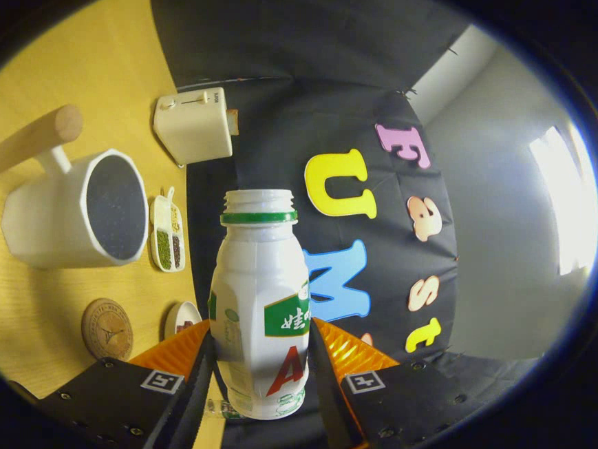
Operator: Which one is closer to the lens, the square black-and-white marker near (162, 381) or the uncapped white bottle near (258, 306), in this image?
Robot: It's the square black-and-white marker.
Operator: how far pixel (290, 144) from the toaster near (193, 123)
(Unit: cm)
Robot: Roughly 58.6 cm.
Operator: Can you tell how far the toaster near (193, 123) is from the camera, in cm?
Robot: It's 39.2 cm away.
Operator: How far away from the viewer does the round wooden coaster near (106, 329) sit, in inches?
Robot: 5.2 in.
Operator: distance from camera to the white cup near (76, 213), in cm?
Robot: The camera is 6.4 cm from the white cup near (76, 213).
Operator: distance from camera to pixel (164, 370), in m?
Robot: The camera is 0.064 m from pixel (164, 370).
